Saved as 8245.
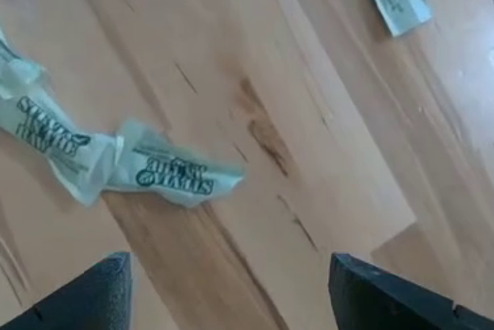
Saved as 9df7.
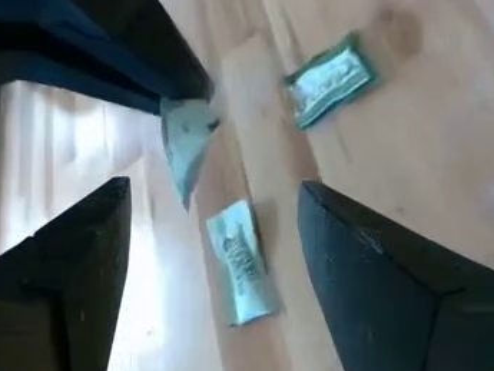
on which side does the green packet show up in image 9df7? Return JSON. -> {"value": "right"}
